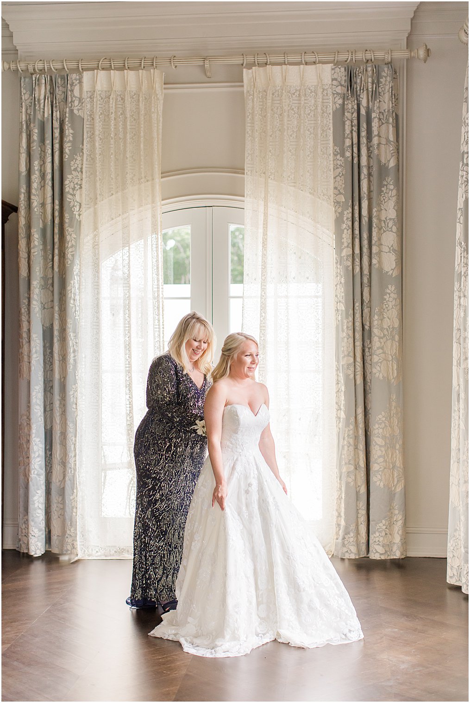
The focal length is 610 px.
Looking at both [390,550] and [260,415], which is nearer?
[260,415]

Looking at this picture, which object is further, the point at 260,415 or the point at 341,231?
the point at 341,231

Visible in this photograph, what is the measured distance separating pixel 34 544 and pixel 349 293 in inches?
108

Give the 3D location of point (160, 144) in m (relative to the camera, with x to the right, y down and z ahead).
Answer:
(-0.52, -1.44, 4.22)

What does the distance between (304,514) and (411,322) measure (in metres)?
1.52

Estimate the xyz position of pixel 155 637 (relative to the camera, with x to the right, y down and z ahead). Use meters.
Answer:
(-0.37, 1.35, 2.87)

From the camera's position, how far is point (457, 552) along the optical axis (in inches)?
137

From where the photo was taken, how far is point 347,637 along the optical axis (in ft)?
9.12

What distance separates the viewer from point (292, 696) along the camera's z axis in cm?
232

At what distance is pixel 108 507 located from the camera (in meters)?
4.25

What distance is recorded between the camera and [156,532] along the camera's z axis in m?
3.25

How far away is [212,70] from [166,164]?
0.72 m

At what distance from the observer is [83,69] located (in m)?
4.23

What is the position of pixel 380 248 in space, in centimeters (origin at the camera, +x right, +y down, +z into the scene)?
(98, -70, 409)

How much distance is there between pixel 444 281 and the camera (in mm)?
4176

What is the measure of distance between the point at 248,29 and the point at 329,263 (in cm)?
171

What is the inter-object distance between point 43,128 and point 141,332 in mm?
1615

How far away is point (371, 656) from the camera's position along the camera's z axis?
262 centimetres

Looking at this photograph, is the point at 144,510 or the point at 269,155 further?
the point at 269,155

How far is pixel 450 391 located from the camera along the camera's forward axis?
4.18 meters

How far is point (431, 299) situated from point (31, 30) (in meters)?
3.37
